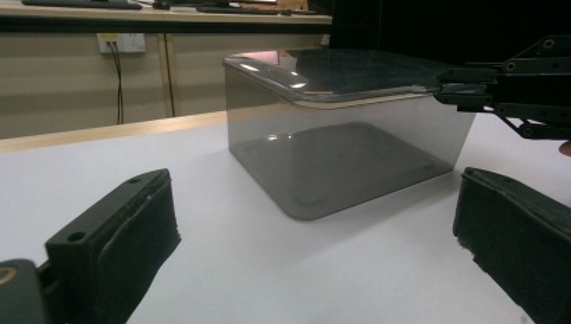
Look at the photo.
Q: distance between point (434, 49) and point (343, 113)?
(A) 1.354 m
(B) 0.947 m
(A)
how far apart point (221, 92) and point (306, 141)
(A) 2.803 m
(B) 1.467 m
(B)
How far off is point (324, 73) from whoever took this picture?
(A) 0.070 m
(B) 0.265 m
(C) 0.036 m
(D) 0.136 m
(B)
depth of point (4, 85) relative to point (75, 18), how much more
(A) 0.121 m
(B) 0.244 m
(C) 0.493 m
(B)
distance point (75, 18) and point (324, 73)
(A) 0.456 m
(B) 0.909 m
(C) 0.644 m
(D) 0.324 m
(B)
